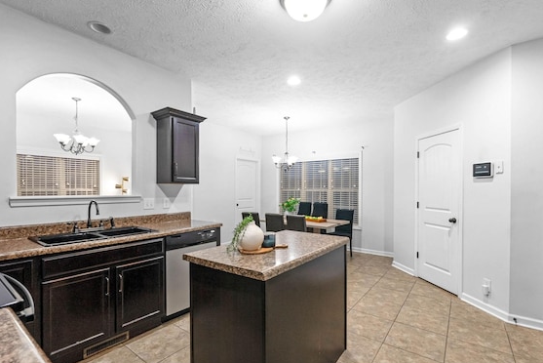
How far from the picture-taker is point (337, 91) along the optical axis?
12.9 ft

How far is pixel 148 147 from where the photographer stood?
3106mm

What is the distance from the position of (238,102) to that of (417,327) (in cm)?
385

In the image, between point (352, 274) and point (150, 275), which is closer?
point (150, 275)

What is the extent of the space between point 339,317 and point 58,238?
2.37 meters

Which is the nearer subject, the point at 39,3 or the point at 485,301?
the point at 39,3

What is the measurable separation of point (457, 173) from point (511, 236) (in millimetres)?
905

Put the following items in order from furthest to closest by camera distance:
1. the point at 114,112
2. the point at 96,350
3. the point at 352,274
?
the point at 114,112 → the point at 352,274 → the point at 96,350

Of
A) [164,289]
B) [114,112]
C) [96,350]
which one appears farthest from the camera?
[114,112]

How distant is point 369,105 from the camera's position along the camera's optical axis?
15.0 ft

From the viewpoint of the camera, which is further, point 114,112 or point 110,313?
point 114,112

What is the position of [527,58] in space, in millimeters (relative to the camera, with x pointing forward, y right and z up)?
(2564, 2460, 1181)

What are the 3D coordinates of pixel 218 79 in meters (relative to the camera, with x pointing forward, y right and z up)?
(3.58, -0.68, 1.32)

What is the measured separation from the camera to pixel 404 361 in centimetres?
203

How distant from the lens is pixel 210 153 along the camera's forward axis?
5.82 meters

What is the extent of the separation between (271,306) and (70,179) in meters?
6.13

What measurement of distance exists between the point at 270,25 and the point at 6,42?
6.83 feet

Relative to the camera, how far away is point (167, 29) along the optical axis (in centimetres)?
249

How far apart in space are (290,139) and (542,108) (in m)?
4.68

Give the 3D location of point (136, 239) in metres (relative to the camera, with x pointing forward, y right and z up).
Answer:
(2.36, -1.15, -0.50)

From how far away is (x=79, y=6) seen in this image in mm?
2196

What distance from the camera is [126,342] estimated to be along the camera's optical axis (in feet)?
7.58

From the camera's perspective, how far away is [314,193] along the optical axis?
6.27m
